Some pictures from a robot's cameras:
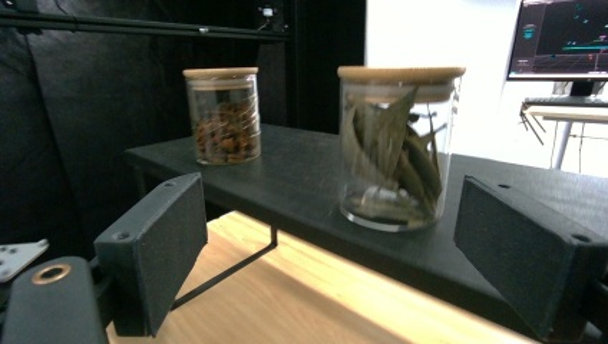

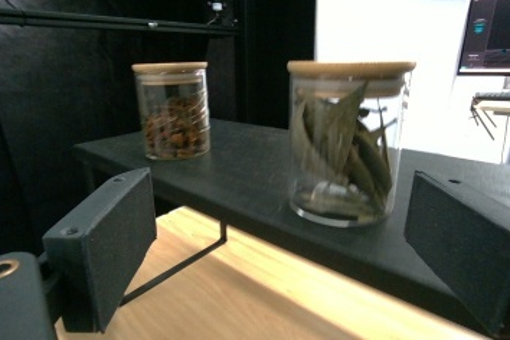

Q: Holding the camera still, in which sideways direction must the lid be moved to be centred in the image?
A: right
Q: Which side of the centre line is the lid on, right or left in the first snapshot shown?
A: left
